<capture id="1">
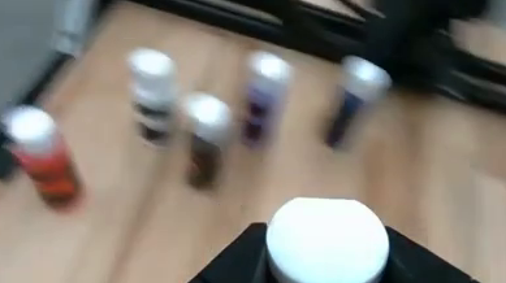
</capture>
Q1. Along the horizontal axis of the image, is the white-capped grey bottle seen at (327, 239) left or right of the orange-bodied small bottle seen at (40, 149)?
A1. right

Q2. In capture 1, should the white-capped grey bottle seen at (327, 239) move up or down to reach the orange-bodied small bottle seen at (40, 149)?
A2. up

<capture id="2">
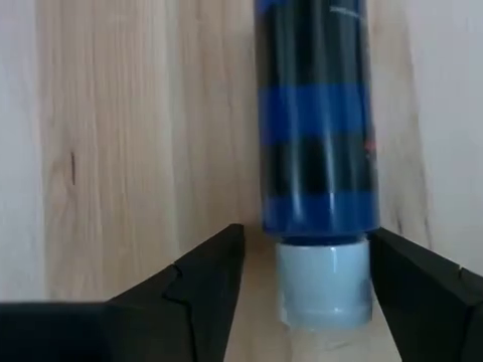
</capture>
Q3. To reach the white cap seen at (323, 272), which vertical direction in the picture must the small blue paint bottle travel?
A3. down

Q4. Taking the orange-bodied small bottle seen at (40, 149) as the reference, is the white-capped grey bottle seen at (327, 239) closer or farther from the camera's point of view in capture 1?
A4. closer

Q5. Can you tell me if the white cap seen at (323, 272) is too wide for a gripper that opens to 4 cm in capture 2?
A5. nope

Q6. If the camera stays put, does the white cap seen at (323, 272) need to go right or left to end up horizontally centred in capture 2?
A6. left

